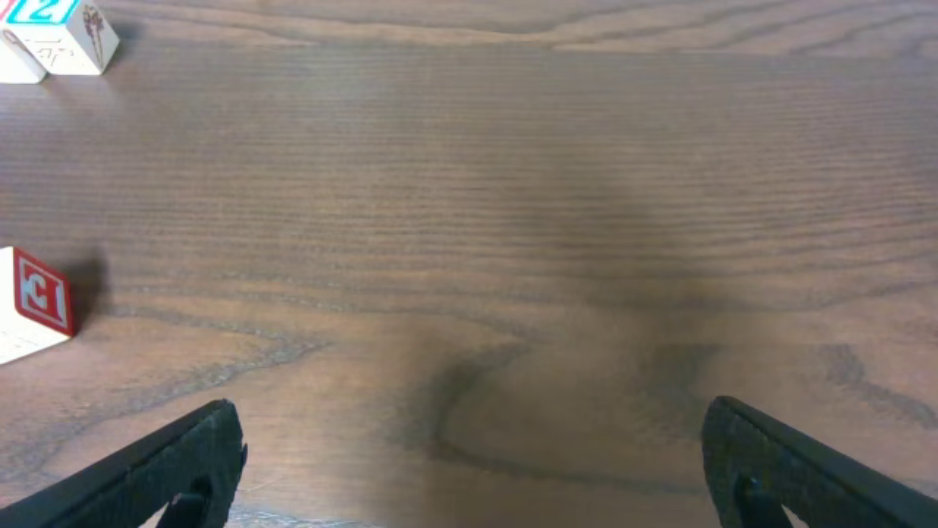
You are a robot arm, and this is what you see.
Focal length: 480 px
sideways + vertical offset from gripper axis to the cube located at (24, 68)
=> 0.232 m left and 0.061 m up
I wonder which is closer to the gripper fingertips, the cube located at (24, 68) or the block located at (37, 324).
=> block
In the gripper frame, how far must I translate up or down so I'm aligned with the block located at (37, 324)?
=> 0.022 m down
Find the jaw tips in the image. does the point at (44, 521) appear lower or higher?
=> lower
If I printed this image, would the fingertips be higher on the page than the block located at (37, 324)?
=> no
